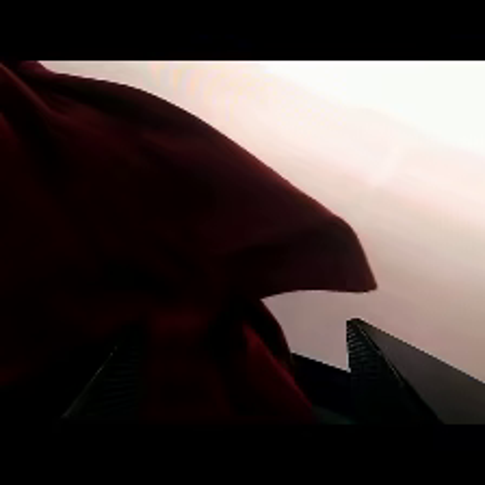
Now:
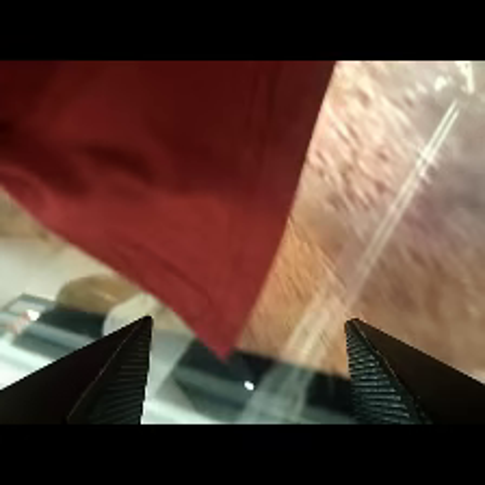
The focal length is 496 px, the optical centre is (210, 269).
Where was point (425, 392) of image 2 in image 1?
on the gripper
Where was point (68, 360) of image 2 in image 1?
on the gripper
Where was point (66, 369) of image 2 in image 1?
on the gripper
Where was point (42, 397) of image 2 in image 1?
on the gripper
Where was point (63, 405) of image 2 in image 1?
on the gripper
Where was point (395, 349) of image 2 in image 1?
on the gripper
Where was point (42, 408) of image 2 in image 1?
on the gripper
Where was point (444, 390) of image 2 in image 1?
on the gripper
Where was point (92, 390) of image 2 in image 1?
on the gripper
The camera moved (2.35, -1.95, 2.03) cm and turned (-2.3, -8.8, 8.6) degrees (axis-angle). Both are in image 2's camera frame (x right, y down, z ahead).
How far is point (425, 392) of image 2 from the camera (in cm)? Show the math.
In image 1: it moves with the camera, so can't triangulate
Estimated depth ≈ 12.6 cm
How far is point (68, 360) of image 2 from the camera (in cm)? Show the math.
In image 1: it moves with the camera, so can't triangulate
Estimated depth ≈ 13.6 cm
